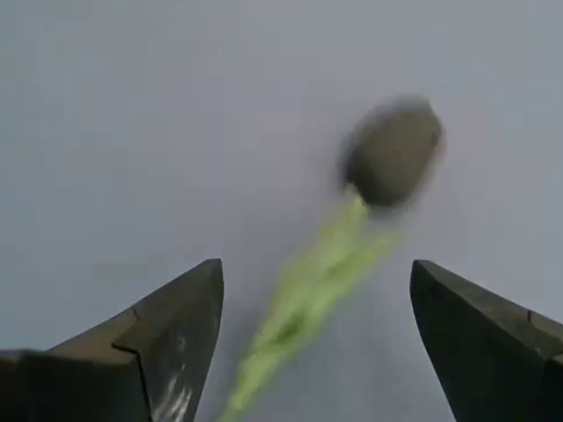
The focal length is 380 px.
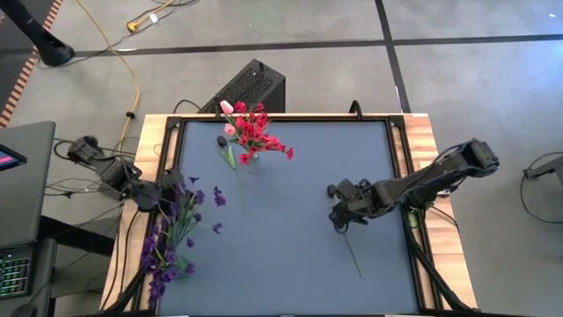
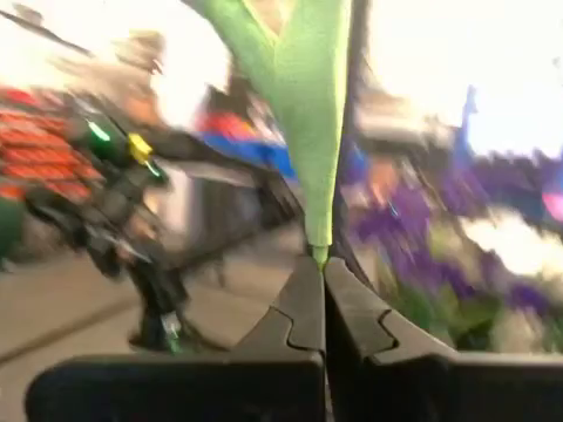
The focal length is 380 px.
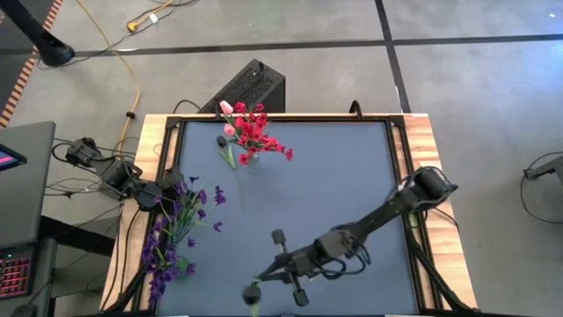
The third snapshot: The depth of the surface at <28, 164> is 2825mm.
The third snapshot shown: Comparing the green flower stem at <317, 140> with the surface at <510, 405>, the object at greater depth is the green flower stem at <317, 140>.
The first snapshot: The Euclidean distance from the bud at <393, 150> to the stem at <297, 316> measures 82mm.
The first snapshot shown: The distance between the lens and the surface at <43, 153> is 196mm.
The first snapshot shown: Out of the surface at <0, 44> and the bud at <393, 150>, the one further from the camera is the surface at <0, 44>.
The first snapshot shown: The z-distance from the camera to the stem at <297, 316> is 158mm.
